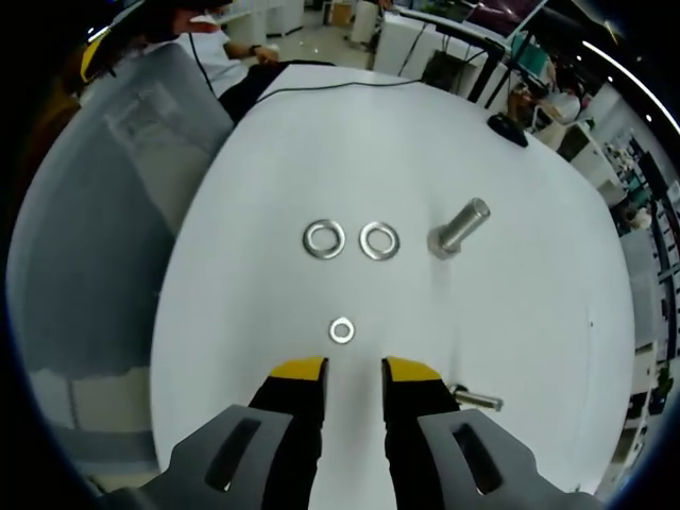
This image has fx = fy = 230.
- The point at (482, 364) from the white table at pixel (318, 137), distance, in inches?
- 12 inches
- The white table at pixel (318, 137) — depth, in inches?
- 9 inches
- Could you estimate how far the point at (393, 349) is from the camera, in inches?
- 6 inches
